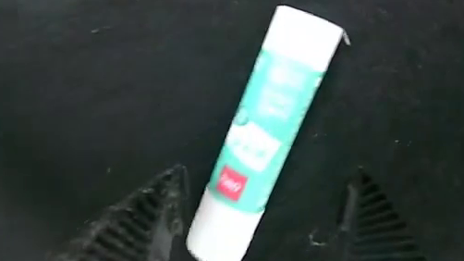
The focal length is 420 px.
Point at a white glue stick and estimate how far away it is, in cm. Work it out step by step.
Position in the image: (262, 136)
Endpoints: (231, 126), (288, 152)
Apparent span = √((288 - 231)² + (152 - 126)²) = 63 px
Actual span ≈ 2.0 cm
Distance = focal length × actual span / apparent span = 420 × 2.0 / 63 = 13.3 cm
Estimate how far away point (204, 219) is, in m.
0.140
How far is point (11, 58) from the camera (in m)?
0.136
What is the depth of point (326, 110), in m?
0.146
